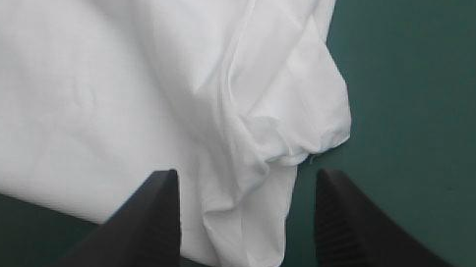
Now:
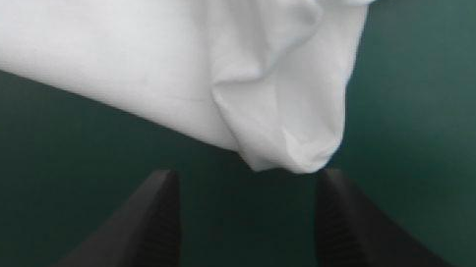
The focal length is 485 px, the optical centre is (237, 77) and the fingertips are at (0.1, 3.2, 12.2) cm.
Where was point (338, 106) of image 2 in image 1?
[281, 233]
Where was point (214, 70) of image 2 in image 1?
[204, 205]
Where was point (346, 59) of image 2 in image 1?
[285, 200]
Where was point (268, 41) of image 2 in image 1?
[238, 185]
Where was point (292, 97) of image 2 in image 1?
[251, 227]
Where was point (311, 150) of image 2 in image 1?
[263, 265]
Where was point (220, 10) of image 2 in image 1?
[208, 167]
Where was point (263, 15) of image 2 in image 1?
[235, 170]
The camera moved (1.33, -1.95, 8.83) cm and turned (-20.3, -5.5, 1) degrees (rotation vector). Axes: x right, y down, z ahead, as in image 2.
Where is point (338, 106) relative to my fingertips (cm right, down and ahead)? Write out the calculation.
Match in image 1: (281, 233)
Lens distortion: small
Corrected for the turn = (281, 233) rotated by (20.3, 5.5, -1) degrees = (327, 56)
Parallax in y = 56 - 106 = -50 px
Pixels from centre = 56 - 77 = -21 px
Depth = (focal length * move down - pixels from centre * move ahead) / parallax = (485 * (-1.95) - (-21) * 8.83) / (-50) = (-945.75 - (-185.43)) / (-50) = -760.32 / (-50) = 15.2 cm
Right of the camera = (x - centre x) * depth / focal length = (338 - 237) * 15.2 / 485 = 3.2 cm
Down from the camera = (y - centre y) * depth / focal length = (106 - 77) * 15.2 / 485 = 0.9 cm
From the fingertips = (right, down, depth) - fingertips = (3.2, 0.9, 15.2) - (0.1, 3.2, 12.2) = (3.1, -2.3, 3.0) cm
Between the fingers? no
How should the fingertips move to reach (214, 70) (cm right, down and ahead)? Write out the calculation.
Match in image 1: (204, 205)
Lens distortion: small
Corrected for the turn = (204, 205) rotated by (20.3, 5.5, -1) degrees = (252, 30)
Parallax in y = 30 - 70 = -40 px
Pixels from centre = 30 - 77 = -47 px
Depth = (focal length * move down - pixels from centre * move ahead) / parallax = (485 * (-1.95) - (-47) * 8.83) / (-40) = (-945.75 - (-415.01)) / (-40) = -530.74 / (-40) = 13.3 cm
Right of the camera = (x - centre x) * depth / focal length = (214 - 237) * 13.3 / 485 = -0.6 cm
Down from the camera = (y - centre y) * depth / focal length = (70 - 77) * 13.3 / 485 = -0.2 cm
From the fingertips = (right, down, depth) - fingertips = (-0.6, -0.2, 13.3) - (0.1, 3.2, 12.2) = (-0.7, -3.4, 1.1) cm
Between the fingers? no
